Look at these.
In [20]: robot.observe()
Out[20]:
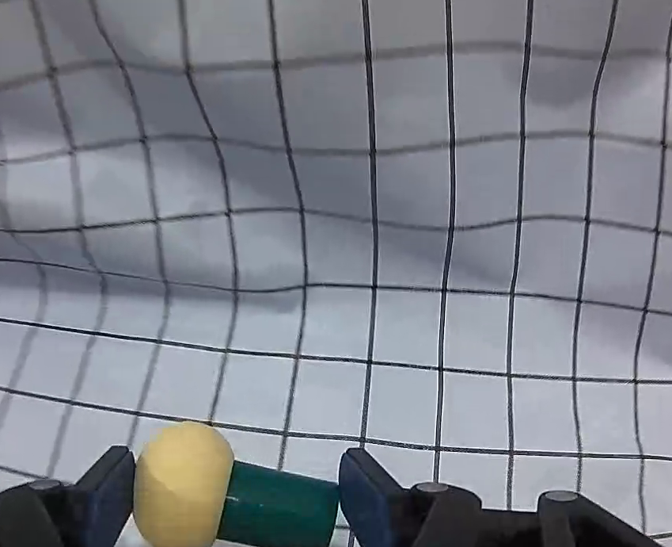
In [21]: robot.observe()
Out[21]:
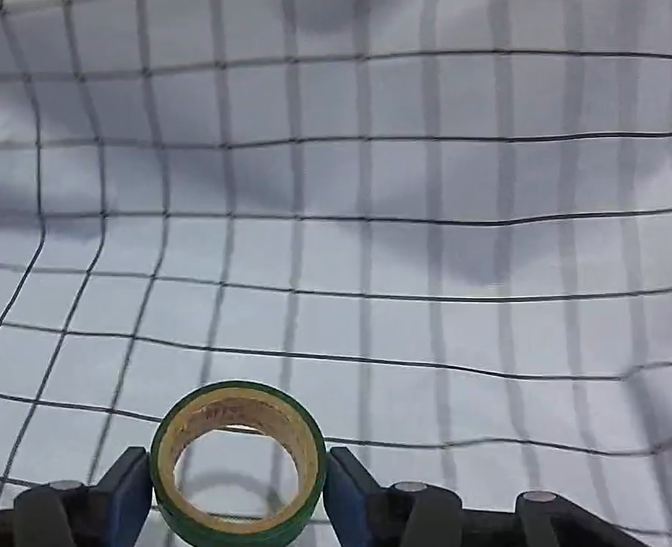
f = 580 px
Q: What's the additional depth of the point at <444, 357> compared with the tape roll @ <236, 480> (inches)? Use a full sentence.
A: Depth-wise, the point at <444, 357> exceeds the tape roll @ <236, 480> by 2.3 in.
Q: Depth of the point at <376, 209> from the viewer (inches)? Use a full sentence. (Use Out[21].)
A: The distance between the lens and the point at <376, 209> is 11.6 in.
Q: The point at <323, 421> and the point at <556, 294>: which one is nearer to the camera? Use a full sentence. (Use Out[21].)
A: Of the two, the point at <323, 421> and the point at <556, 294>, the one nearest the camera is the point at <323, 421>.
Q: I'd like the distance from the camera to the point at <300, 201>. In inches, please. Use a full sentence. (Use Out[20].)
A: Measured from the camera, the point at <300, 201> is 10.6 in away.
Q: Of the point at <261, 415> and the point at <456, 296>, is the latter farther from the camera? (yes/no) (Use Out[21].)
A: yes
